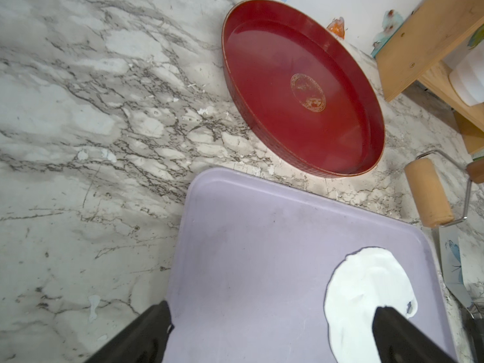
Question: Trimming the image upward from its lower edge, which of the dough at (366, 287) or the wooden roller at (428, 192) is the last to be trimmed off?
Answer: the wooden roller

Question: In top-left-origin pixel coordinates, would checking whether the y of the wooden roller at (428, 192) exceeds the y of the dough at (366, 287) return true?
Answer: no

